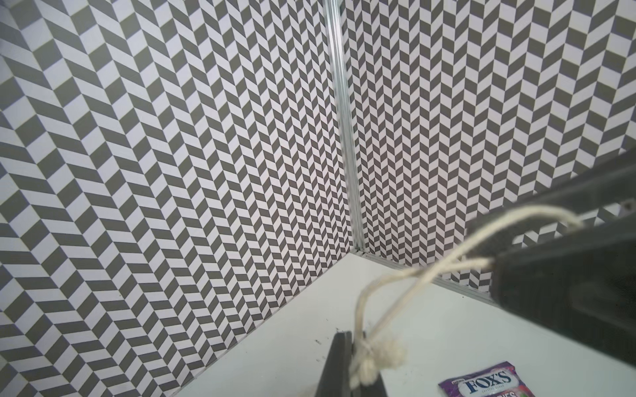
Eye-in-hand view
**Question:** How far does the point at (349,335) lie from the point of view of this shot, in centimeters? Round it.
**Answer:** about 8 cm

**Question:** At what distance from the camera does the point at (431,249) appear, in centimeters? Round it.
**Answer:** about 66 cm

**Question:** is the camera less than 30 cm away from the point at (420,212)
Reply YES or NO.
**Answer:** NO

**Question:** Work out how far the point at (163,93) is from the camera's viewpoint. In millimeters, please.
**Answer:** about 374 mm

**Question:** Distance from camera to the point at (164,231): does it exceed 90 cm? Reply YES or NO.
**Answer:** NO

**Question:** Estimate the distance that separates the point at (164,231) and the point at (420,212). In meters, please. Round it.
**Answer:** about 0.61 m

